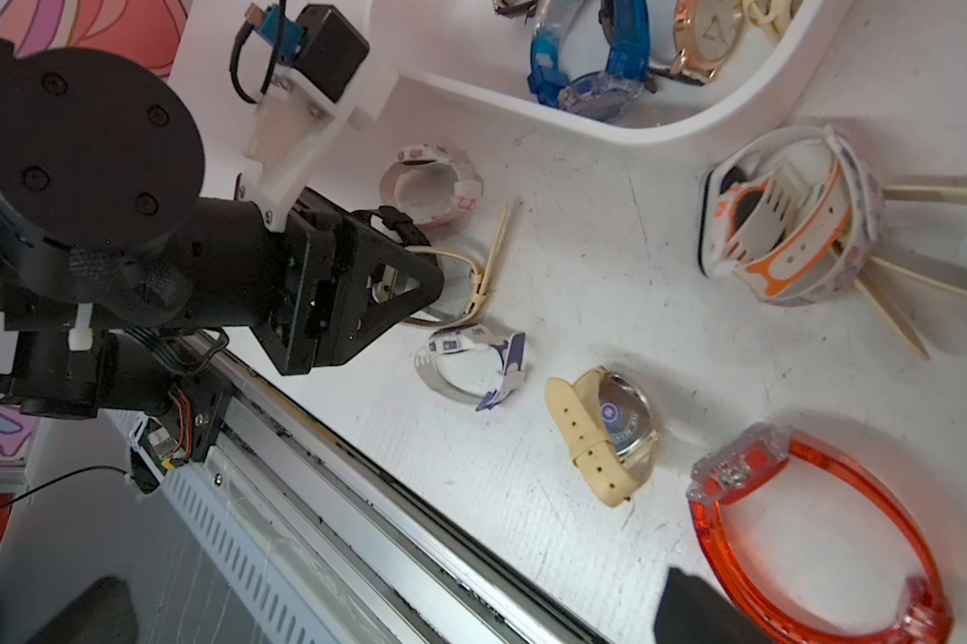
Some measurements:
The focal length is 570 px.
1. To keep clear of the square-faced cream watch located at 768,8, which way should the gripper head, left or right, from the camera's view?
left
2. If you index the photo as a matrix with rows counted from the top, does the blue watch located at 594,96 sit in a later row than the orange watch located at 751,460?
no
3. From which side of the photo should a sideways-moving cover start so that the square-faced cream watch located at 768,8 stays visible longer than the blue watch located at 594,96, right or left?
left
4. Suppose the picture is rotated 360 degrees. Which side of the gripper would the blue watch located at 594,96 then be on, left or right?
right
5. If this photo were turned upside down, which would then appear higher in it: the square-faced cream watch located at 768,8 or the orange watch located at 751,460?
the orange watch
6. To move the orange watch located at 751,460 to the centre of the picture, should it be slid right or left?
left
